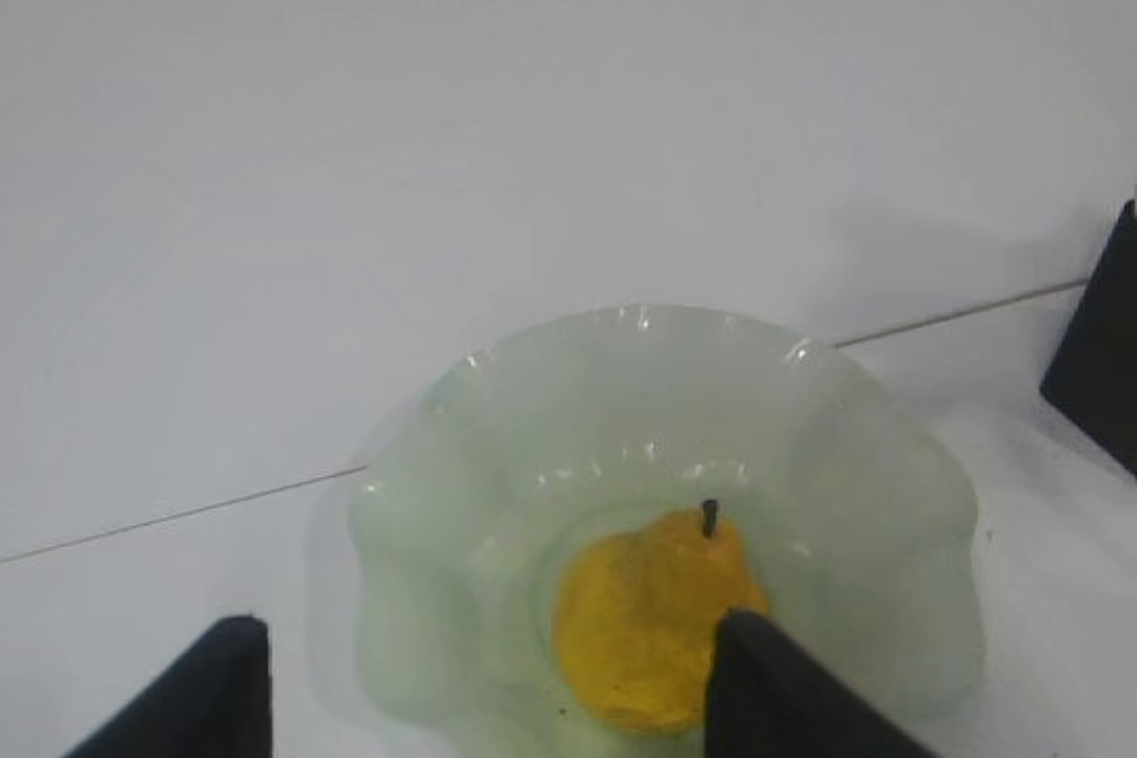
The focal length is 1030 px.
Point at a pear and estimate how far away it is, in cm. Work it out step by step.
Pixel: (652, 618)
Edges: (562, 670), (760, 585)
Size in the image = √((760 − 562)² + (670 − 585)²) = 215 px
Real size ≈ 7.2 cm
Depth = focal length × real size / size in the image = 1030 × 7.2 / 215 = 34.5 cm
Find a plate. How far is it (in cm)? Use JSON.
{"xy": [844, 430], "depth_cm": 39.0}
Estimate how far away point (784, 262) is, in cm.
50.5
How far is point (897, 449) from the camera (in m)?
0.38
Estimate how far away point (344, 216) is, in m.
0.57
